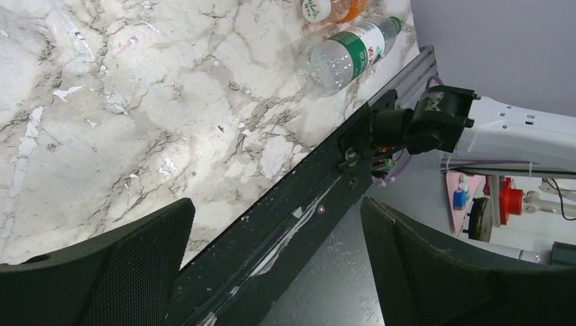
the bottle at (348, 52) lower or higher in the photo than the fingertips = higher
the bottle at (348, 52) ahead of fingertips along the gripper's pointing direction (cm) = 24.3
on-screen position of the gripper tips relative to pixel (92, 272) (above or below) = above
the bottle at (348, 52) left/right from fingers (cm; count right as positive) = +7.8
